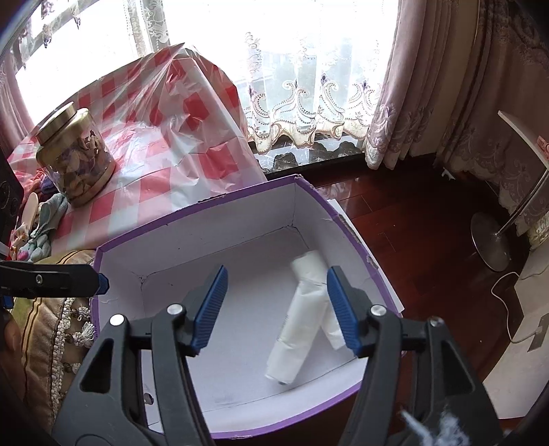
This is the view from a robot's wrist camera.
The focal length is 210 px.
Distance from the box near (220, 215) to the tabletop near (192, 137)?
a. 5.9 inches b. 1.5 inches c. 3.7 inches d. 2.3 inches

a

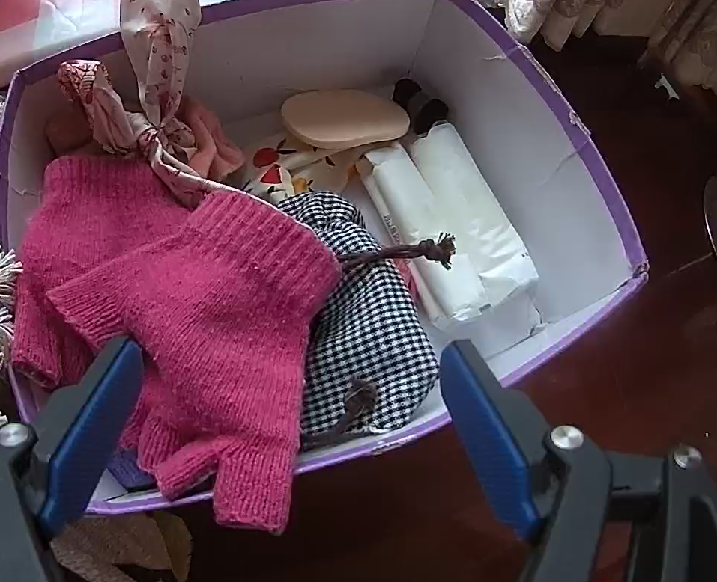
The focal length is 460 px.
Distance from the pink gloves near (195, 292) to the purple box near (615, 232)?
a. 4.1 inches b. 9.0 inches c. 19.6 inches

b

